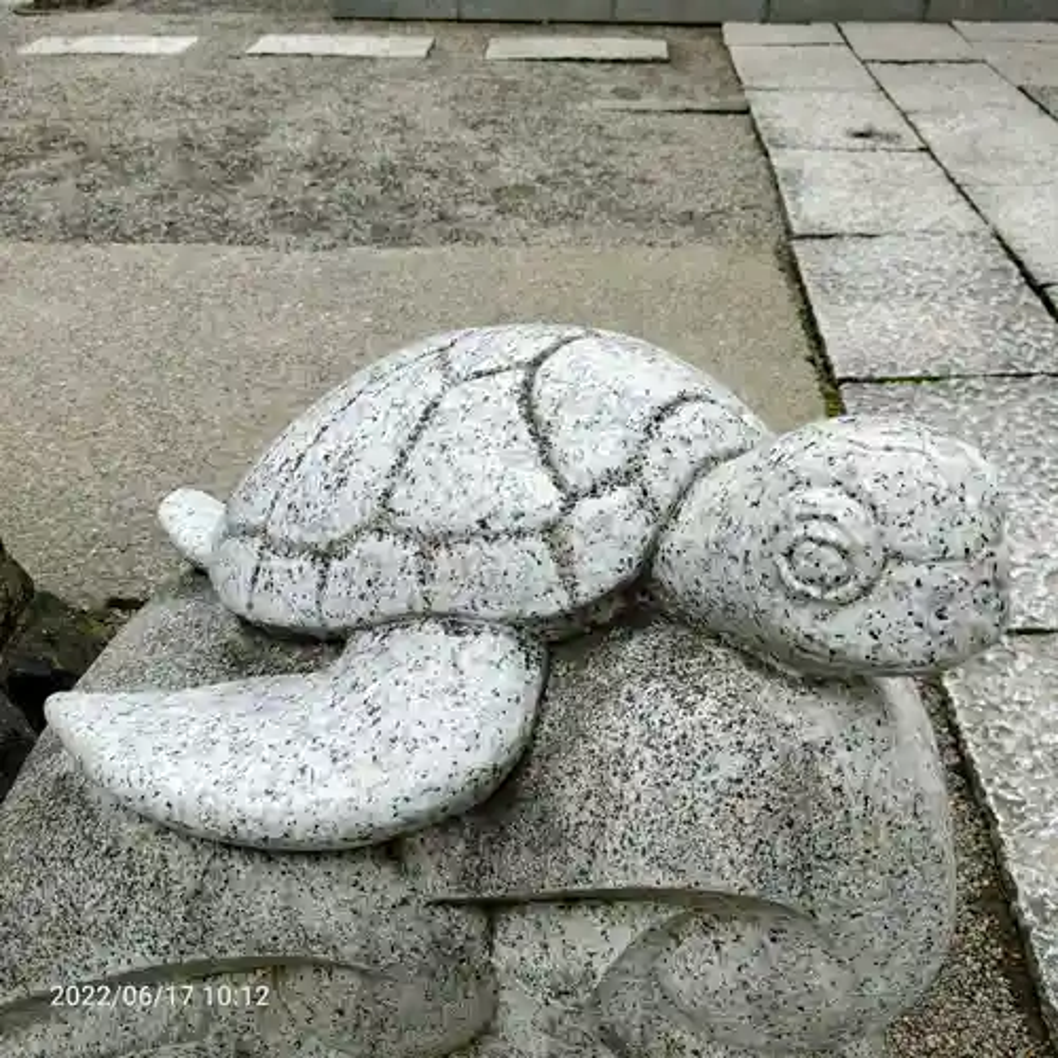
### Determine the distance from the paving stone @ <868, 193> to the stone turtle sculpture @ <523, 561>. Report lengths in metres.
2.64

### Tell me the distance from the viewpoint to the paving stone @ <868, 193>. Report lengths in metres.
3.70

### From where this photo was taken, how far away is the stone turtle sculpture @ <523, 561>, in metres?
1.23

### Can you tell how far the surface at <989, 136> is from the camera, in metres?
4.07

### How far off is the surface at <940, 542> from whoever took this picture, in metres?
1.14

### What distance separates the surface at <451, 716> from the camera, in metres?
1.21

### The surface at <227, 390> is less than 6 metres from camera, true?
Yes.

